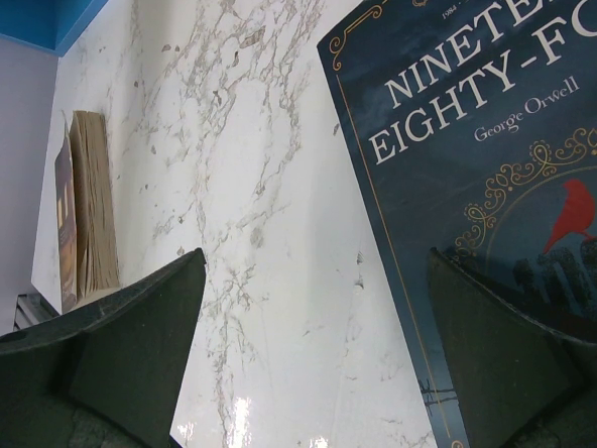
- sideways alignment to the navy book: 63 mm right.
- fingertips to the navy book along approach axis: 47 mm.
